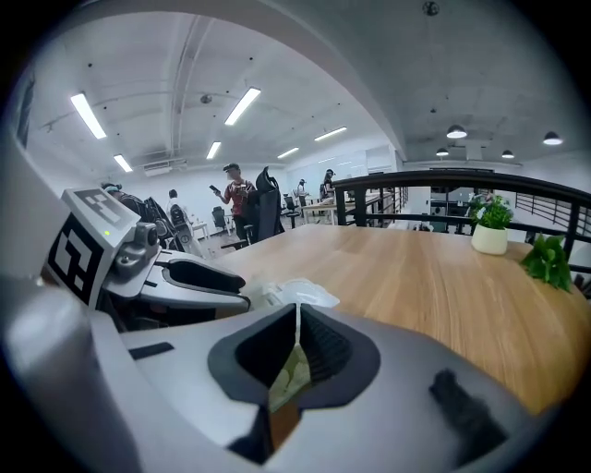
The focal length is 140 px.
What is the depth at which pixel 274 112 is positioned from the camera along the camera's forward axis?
323.0 cm

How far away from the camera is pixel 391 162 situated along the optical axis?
4.015 metres

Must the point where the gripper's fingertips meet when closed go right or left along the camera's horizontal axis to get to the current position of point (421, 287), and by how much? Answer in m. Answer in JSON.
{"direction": "right", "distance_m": 0.262}

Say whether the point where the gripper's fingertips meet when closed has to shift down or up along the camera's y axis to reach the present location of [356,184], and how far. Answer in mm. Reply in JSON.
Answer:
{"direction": "up", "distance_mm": 371}

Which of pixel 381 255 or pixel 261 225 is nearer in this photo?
pixel 381 255

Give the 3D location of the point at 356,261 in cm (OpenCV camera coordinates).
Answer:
(17.0, 7.2, 37.7)

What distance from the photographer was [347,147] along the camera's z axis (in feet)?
15.327

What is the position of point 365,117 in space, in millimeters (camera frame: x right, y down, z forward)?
(2144, -3758, 3355)

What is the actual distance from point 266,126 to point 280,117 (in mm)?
599

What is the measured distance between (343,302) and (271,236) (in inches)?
30.09

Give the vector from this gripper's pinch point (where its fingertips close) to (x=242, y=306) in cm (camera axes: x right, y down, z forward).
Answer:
(-4.7, 1.5, 1.7)

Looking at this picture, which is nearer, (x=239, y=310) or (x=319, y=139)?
(x=239, y=310)

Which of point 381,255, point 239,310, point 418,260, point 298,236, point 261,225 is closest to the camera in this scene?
point 239,310

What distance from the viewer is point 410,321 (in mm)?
163

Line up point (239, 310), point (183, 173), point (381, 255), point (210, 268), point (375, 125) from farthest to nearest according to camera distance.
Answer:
1. point (183, 173)
2. point (375, 125)
3. point (381, 255)
4. point (210, 268)
5. point (239, 310)

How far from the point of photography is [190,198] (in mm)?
4407

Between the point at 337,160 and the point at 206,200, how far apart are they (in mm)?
5407

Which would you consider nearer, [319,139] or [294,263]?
[294,263]

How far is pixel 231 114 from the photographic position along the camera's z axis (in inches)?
82.32

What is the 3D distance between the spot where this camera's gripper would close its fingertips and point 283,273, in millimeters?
278

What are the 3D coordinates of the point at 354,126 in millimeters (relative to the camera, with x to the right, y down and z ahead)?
(1927, -3753, 3812)

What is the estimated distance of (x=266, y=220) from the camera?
106.1 centimetres

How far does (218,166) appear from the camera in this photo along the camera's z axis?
482.9cm

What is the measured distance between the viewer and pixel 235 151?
4955mm

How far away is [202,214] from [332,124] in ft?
19.078

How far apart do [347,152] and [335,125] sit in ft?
3.844

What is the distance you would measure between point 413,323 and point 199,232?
5603mm
